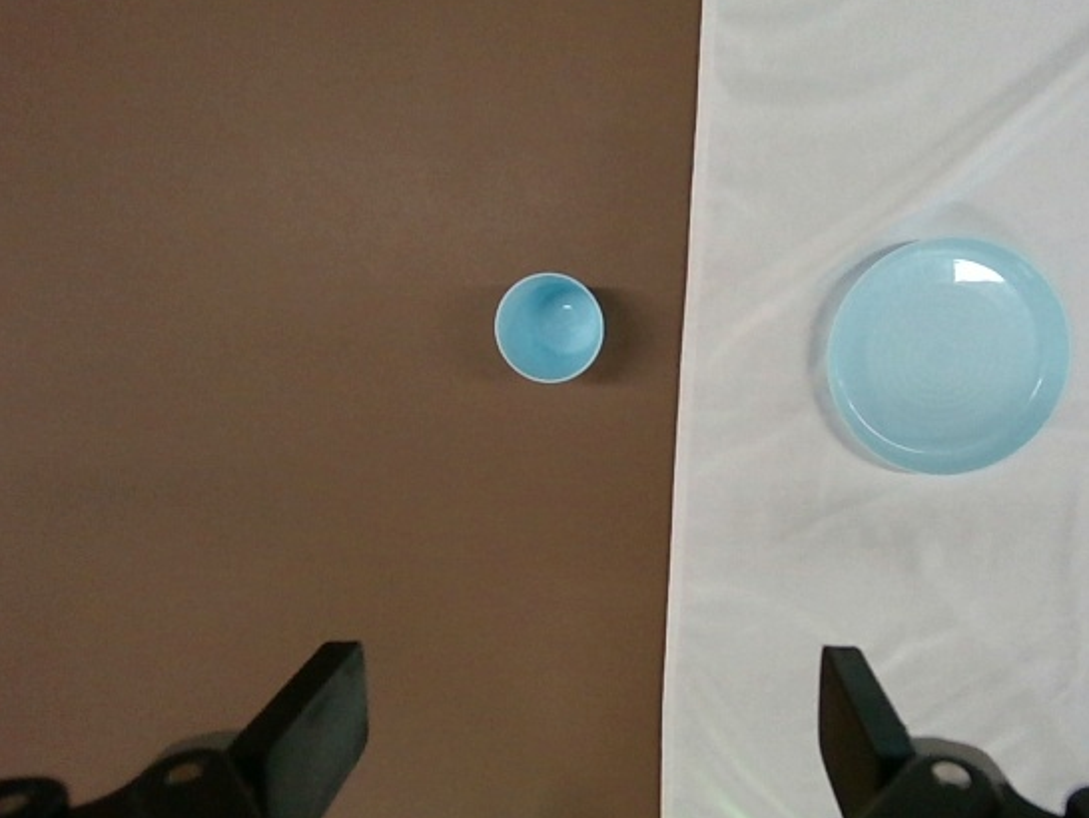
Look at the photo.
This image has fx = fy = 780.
In reality, the larger of the blue plate at (946, 356) and the cup is the blue plate.
For the blue plate at (946, 356) to get to the cup, it must be dragged across the image to the left.
